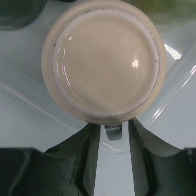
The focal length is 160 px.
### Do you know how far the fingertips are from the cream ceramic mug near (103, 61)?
Right now, the cream ceramic mug near (103, 61) is 6.2 cm from the gripper tips.

